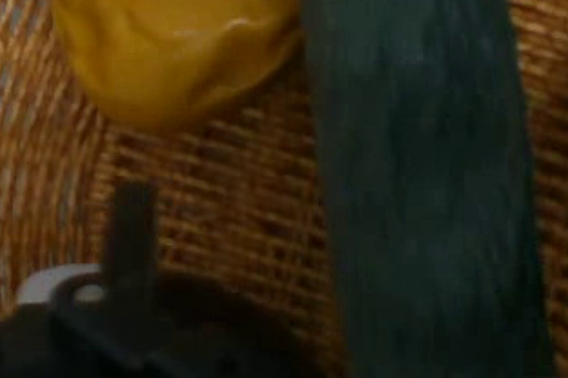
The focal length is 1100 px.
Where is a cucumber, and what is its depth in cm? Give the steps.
Pixel: (392, 17)
Opposite edges: (305, 28), (506, 1)
Span in pixels = sqrt((506 - 305)^2 + (28 - 1)^2) = 203 px
Physical span ≈ 3.5 cm
Depth = focal length * physical span / span in pixels = 1100 * 3.5 / 203 = 19.0 cm
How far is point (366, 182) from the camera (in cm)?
18.7
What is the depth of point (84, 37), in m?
0.230
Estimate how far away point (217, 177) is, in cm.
28.4
